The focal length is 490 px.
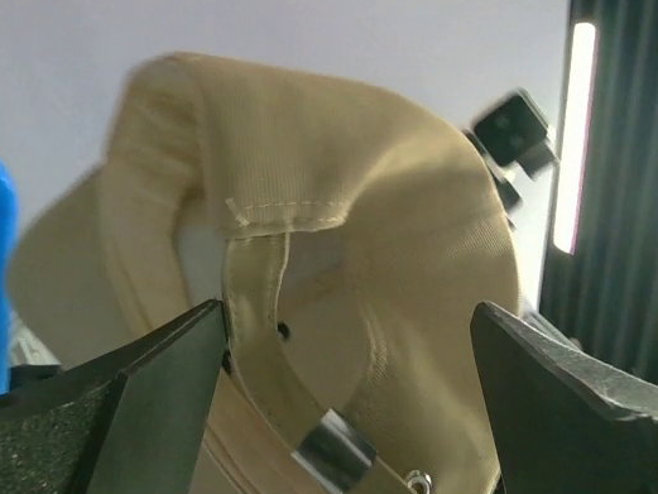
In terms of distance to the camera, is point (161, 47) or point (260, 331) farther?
point (161, 47)

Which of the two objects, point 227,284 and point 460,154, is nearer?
point 227,284

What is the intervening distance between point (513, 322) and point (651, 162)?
86.92 inches

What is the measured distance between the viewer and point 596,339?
240.2 centimetres

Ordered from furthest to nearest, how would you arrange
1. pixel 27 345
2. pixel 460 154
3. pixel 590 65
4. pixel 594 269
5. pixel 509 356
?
pixel 594 269
pixel 590 65
pixel 27 345
pixel 460 154
pixel 509 356

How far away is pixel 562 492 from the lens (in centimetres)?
8.2

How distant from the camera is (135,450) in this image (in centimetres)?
9.1

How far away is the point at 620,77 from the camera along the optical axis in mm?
1977

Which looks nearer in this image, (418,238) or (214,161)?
(214,161)

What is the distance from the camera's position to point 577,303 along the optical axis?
8.120 ft

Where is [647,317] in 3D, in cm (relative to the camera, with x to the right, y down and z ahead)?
(140.0, 31.1, 205.7)

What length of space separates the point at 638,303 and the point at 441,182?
2.340 m

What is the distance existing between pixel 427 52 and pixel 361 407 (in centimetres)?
70.0

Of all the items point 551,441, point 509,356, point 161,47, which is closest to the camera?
point 551,441

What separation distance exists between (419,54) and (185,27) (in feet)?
1.149

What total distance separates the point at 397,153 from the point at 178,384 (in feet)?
0.332

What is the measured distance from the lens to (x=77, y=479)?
73mm

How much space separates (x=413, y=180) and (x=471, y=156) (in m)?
0.025

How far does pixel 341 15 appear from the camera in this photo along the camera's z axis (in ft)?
2.362

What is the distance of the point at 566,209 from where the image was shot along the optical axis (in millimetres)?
2416

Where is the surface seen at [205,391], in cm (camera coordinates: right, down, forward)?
(-3.3, 3.8, 13.2)

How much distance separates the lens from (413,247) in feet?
0.628

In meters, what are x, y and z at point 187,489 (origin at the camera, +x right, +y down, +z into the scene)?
(-0.034, 0.058, 0.119)
